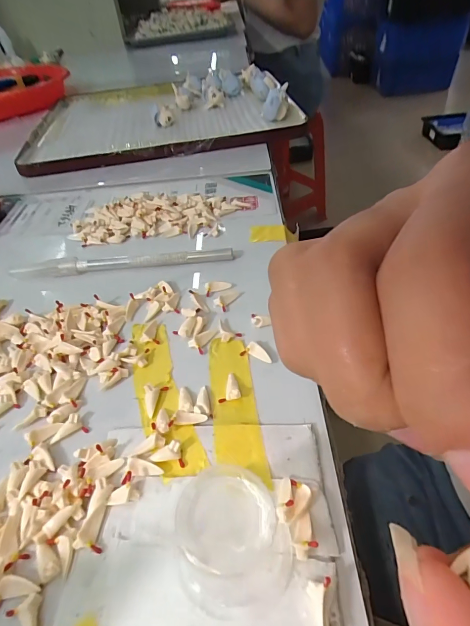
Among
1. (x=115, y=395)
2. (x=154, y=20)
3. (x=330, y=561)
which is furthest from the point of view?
(x=154, y=20)

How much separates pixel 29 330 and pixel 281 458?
0.159 m

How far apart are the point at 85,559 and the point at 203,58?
3.409 ft

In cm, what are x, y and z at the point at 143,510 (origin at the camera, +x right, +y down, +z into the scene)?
(-3.4, 7.2, 13.4)

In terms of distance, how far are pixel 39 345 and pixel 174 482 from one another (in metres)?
0.113

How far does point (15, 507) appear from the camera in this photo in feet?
0.462

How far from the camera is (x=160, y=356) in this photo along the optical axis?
19.3 cm

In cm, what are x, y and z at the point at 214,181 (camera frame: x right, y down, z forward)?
(-1.8, -11.8, 32.7)

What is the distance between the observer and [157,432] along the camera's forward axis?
0.154 meters

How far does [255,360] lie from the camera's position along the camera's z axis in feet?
0.600

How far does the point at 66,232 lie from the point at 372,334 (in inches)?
11.05

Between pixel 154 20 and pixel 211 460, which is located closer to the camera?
pixel 211 460

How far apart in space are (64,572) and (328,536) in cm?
9.2

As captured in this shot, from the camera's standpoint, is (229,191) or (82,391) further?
(229,191)

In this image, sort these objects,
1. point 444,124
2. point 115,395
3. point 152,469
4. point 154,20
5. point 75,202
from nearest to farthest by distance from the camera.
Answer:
point 152,469
point 115,395
point 75,202
point 154,20
point 444,124

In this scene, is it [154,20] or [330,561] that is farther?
[154,20]

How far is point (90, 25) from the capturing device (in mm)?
845

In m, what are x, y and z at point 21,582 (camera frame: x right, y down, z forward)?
(-0.073, 0.091, 0.124)

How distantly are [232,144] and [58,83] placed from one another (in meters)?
0.377

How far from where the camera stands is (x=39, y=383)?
183 mm

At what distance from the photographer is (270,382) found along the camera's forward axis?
0.569ft

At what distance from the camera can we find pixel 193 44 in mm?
833

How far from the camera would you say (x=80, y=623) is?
11.4 cm
